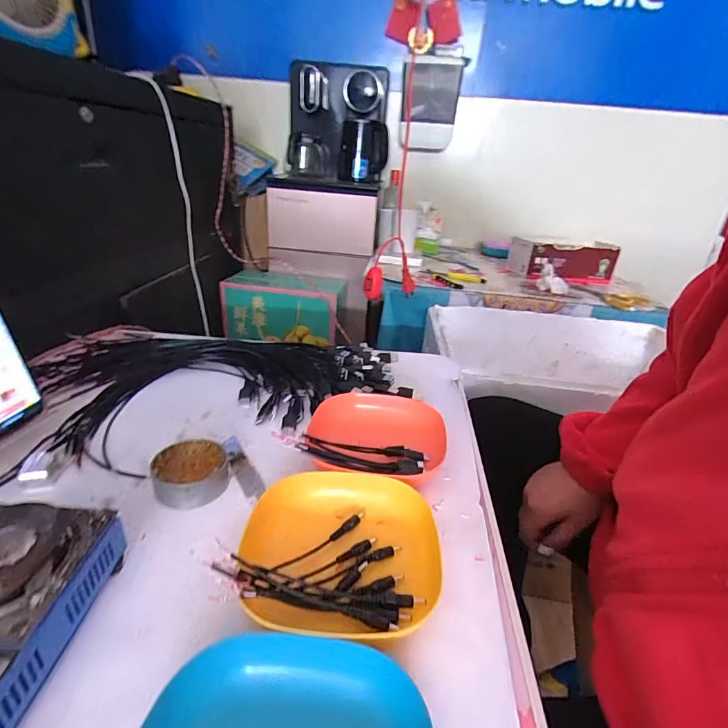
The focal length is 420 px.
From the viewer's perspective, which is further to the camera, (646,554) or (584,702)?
(584,702)

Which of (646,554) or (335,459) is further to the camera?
(335,459)

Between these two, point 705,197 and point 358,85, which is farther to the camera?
point 705,197

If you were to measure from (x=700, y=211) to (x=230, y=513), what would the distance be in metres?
1.840

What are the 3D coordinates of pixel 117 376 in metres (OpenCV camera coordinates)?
(-0.317, 0.016, 0.540)

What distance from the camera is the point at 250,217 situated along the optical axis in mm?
1229

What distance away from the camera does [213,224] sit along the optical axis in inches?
40.28

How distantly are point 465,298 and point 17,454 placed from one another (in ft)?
2.677

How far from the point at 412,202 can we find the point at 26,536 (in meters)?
1.429

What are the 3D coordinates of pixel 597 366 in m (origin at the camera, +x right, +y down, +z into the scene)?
(0.535, 0.006, 0.963)

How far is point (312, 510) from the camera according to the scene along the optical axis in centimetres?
35.8

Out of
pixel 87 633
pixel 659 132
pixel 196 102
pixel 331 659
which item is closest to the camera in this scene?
pixel 331 659

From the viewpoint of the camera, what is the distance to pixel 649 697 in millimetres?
219

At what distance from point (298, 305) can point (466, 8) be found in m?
0.922

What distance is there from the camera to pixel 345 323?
51.32 inches

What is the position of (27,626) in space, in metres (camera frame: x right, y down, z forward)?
(-0.182, 0.142, 0.227)

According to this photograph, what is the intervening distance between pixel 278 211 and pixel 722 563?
47.75 inches

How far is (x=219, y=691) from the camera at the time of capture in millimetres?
219

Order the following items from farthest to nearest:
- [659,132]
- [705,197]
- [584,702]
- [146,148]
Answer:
[705,197]
[659,132]
[146,148]
[584,702]

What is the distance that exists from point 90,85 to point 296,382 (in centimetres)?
54.7

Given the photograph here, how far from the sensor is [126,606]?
283 millimetres

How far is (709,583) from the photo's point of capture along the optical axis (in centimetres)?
20.1

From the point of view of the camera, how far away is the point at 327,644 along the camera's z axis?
24.0 centimetres
